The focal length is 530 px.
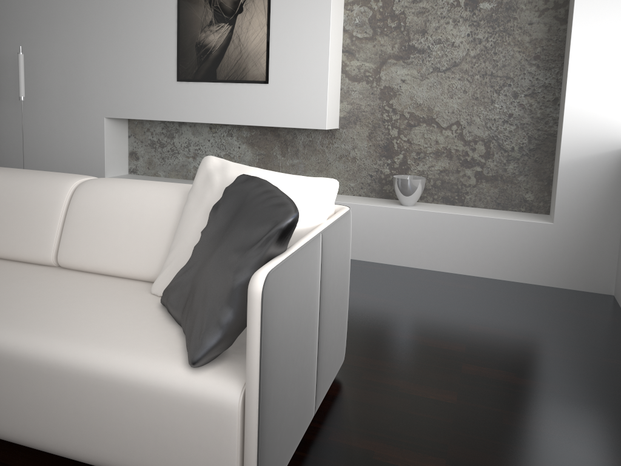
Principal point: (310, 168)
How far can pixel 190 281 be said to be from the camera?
63.1 inches

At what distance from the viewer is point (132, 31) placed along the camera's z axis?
4060 millimetres

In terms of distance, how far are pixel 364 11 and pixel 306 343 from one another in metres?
2.73

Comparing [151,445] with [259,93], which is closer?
[151,445]

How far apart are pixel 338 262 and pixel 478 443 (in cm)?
71

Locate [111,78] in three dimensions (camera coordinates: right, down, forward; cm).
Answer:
(-156, -71, 418)

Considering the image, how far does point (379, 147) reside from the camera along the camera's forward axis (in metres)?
3.78

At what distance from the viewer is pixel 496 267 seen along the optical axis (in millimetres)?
3321

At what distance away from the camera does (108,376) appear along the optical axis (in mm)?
1359

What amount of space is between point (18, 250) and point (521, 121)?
292 centimetres

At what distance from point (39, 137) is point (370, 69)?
2833 mm

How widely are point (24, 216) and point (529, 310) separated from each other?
2.48 m

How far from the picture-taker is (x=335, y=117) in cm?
377

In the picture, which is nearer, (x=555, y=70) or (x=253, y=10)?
(x=555, y=70)

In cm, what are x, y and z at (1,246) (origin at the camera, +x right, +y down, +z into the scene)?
(-125, 31, 216)

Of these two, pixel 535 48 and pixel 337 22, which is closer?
pixel 535 48

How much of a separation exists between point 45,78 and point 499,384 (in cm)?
406

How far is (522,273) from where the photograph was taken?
3.27m

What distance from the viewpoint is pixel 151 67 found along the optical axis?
13.2ft

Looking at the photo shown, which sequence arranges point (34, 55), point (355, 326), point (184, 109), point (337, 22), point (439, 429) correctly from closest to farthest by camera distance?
point (439, 429), point (355, 326), point (337, 22), point (184, 109), point (34, 55)

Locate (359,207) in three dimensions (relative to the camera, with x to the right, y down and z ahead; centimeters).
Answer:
(33, 26, 359)

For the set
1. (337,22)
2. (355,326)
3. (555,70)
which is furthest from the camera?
(337,22)

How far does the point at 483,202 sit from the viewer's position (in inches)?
141
